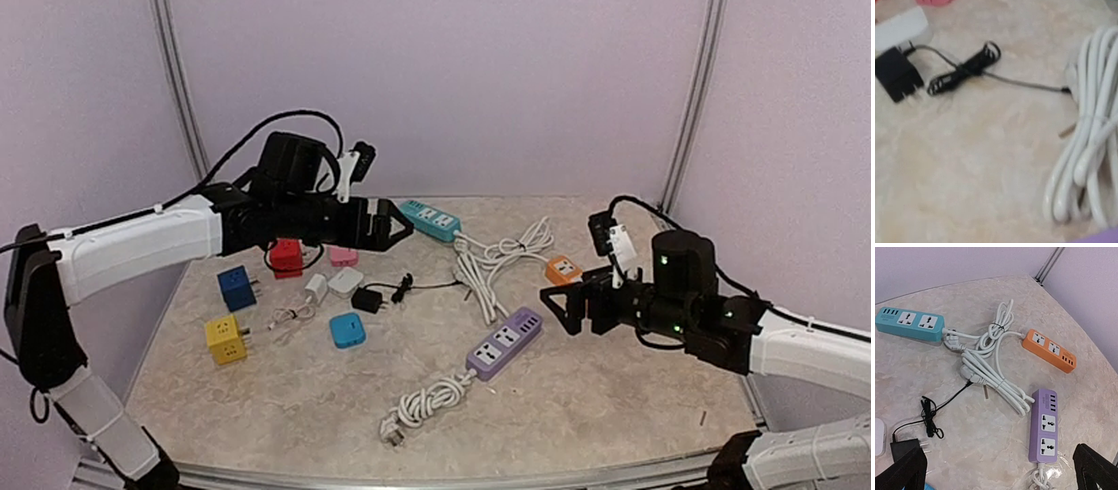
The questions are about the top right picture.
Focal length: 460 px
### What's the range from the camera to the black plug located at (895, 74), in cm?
Maybe 41.9 centimeters.

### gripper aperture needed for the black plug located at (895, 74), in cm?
I'd say 3.4 centimeters.

